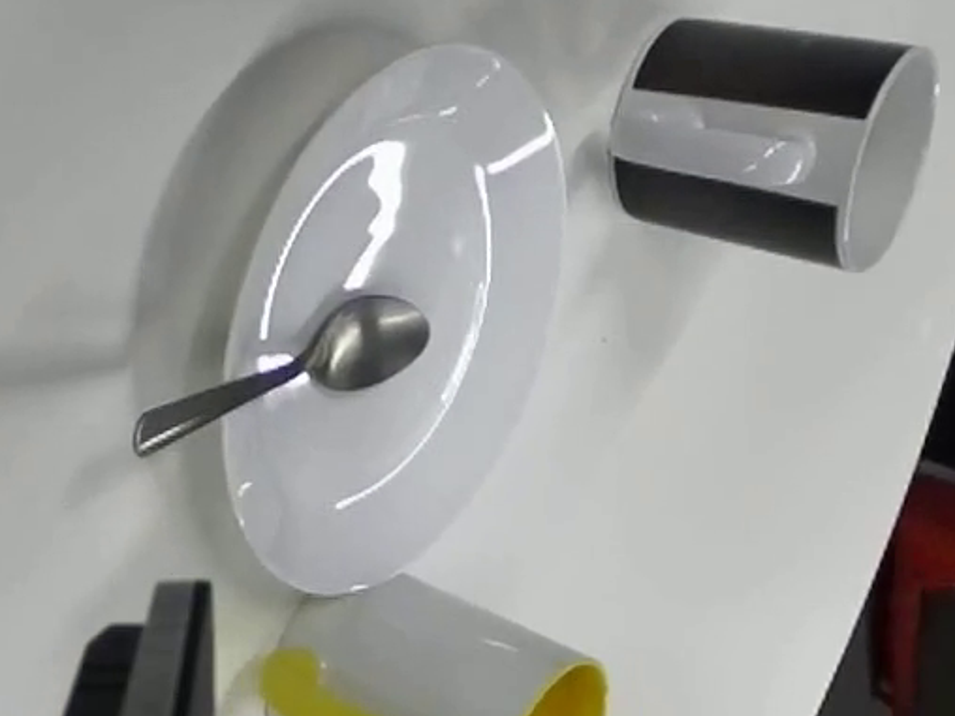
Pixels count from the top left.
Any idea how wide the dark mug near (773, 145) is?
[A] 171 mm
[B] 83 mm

B

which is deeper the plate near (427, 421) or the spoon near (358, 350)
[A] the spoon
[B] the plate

B

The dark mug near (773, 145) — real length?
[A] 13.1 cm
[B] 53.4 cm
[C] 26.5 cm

A

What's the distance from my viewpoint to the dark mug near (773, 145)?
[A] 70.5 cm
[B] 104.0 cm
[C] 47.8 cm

C

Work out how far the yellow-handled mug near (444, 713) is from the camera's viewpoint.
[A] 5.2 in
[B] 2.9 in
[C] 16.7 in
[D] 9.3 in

C

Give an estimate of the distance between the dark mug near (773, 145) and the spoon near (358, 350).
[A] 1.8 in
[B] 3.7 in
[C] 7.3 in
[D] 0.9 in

C

